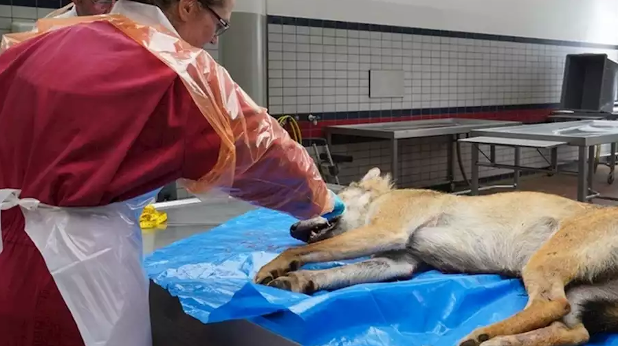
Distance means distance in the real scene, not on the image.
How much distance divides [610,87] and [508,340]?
6925mm

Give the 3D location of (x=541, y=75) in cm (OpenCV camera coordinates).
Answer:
(303, -128, 767)

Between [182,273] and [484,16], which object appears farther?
[484,16]

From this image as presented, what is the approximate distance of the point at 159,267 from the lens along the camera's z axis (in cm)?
173

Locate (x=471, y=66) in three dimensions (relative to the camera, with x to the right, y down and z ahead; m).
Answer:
(1.84, -1.21, 6.71)

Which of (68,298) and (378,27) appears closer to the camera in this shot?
(68,298)

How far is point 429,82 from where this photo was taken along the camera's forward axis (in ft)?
20.6

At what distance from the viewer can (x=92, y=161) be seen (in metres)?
1.12

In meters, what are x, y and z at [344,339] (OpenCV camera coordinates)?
(0.07, 0.34, 1.23)

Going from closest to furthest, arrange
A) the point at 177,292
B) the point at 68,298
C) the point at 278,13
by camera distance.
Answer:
the point at 68,298
the point at 177,292
the point at 278,13

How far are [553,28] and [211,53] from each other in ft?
17.1

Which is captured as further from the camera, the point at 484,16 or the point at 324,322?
the point at 484,16

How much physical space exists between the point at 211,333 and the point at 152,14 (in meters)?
0.74

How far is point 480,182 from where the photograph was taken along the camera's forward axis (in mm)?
6924

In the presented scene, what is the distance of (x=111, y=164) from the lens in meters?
1.11

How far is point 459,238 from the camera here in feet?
5.69

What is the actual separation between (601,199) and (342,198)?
4491mm

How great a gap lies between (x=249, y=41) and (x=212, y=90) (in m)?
3.30

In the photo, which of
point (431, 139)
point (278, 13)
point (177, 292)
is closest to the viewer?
point (177, 292)

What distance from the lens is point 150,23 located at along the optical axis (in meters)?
1.29

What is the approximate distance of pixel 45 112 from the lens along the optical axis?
1.11m

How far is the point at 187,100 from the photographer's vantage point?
1147mm

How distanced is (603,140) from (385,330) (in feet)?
11.5
